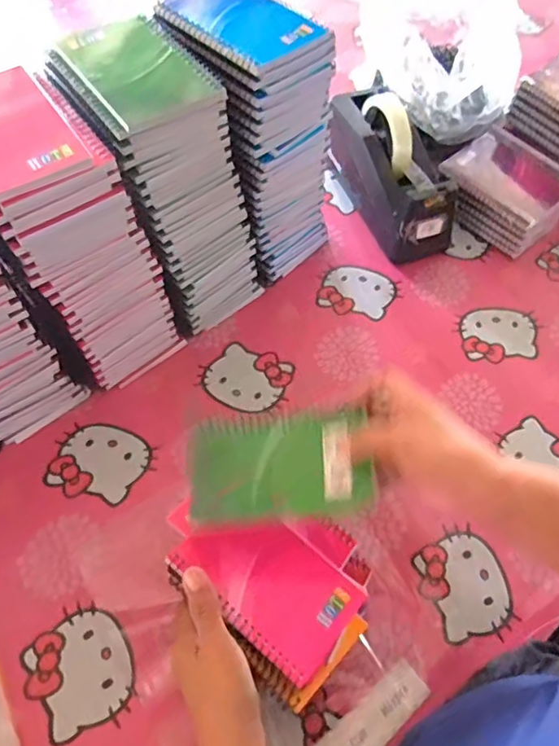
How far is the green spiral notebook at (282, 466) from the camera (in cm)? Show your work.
Endpoints: (189, 480), (374, 464)
Actual span ≈ 13.6 cm
Apparent span = √((374 - 189)² + (480 - 464)²) = 186 px
Focal length ≈ 550 px
Depth = focal length × actual span / apparent span = 550 × 13.6 / 186 = 40.2 cm
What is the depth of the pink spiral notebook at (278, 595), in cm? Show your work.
Endpoints: (186, 538), (324, 664)
Actual span ≈ 14.0 cm
Apparent span = √((324 - 186)² + (664 - 538)²) = 187 px
Depth = focal length × actual span / apparent span = 550 × 14.0 / 187 = 41.2 cm
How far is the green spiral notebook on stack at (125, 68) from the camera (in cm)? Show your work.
Endpoints: (48, 54), (224, 98)
Actual span ≈ 14.0 cm
Apparent span = √((224 - 48)² + (98 - 54)²) = 181 px
Depth = focal length × actual span / apparent span = 550 × 14.0 / 181 = 42.5 cm
